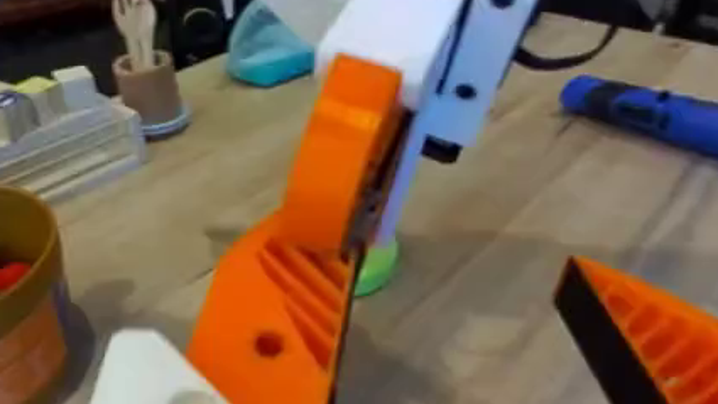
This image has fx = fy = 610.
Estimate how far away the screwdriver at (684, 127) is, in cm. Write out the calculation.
Physical size ~ 4.3 cm
Endpoints: (680, 146), (692, 98)
Apparent size = sqrt((692 - 680)**2 + (146 - 98)**2) = 49 px
Distance = focal length * physical size / apparent size = 610 * 4.3 / 49 = 53.5 cm
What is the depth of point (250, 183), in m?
0.550
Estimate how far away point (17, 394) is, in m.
0.325
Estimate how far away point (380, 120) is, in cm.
15.0
